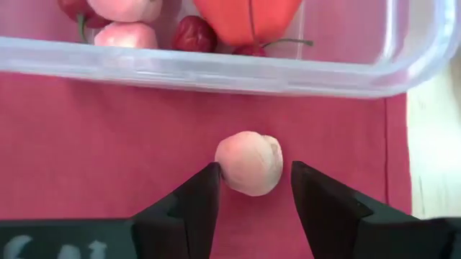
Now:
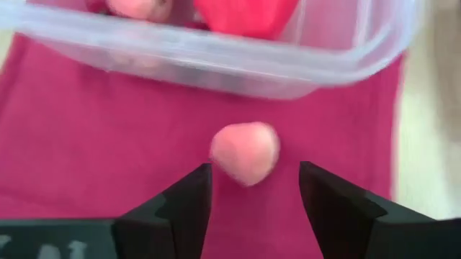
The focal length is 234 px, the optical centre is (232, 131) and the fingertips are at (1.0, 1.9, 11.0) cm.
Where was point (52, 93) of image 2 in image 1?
[44, 115]
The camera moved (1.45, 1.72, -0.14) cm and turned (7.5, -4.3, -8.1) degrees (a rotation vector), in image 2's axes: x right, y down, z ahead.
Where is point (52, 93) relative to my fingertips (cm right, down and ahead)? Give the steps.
Same point in image 1: (44, 115)
Lens distortion: small
With the camera's turn undone = (44, 115) rotated by (-7.5, 4.3, 8.1) degrees = (74, 122)
Parallax in y = 122 - 93 = 29 px
Pixels from centre = 122 - 131 = -9 px
Depth = (focal length * move down - pixels from centre * move ahead) / parallax = (234 * 1.72 - (-9) * (-0.14)) / 29 = (402.48 - 1.26) / 29 = 401.22 / 29 = 13.8 cm
Right of the camera ~ -10.8 cm
Down from the camera ~ -2.3 cm
Offset = (right, down, depth) - fingertips = (-10.8, -2.3, 13.8) - (1.0, 1.9, 11.0) = (-11.8, -4.2, 2.8) cm
Would the fingertips close on that exact spot? no
